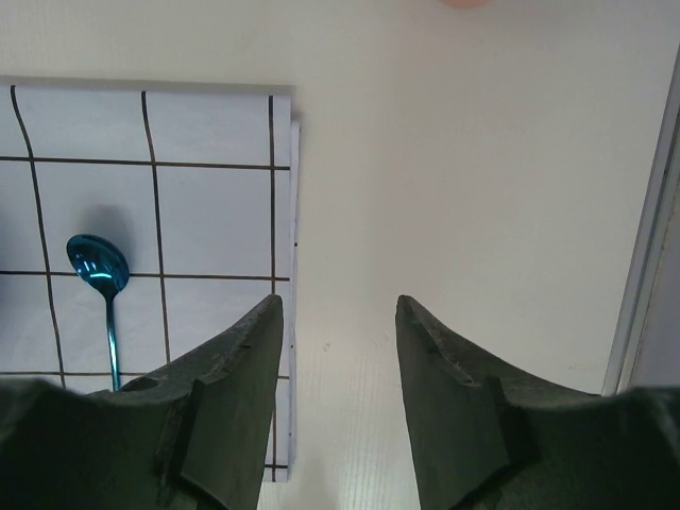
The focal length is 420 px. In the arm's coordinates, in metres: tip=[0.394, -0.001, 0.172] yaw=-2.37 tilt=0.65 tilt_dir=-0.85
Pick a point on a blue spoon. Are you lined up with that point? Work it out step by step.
Blue spoon: pixel (98, 260)
Where the gripper would land, going straight down: (330, 224)
Error right in the picture: about -0.157 m
Error up in the picture: about -0.018 m
Picture right, in the arm's axes = (cos(yaw), sin(yaw)) = (cos(-2.37), sin(-2.37)) = (-0.717, -0.697)
Picture up, in the arm's axes = (-sin(yaw), cos(yaw)) = (0.697, -0.717)
Move = error right * picture right + error up * picture up = -0.157 * (-0.717, -0.697) + (-0.018) * (0.697, -0.717) = (0.100, 0.122) m
Target = tip + move = (0.394, -0.001) + (0.100, 0.122) = (0.494, 0.121) m
Distance to move = sqrt(0.100^2 + 0.122^2) = 0.158 m
Lined up (within 0.02 m)? 0.158 >= 0.02, so no
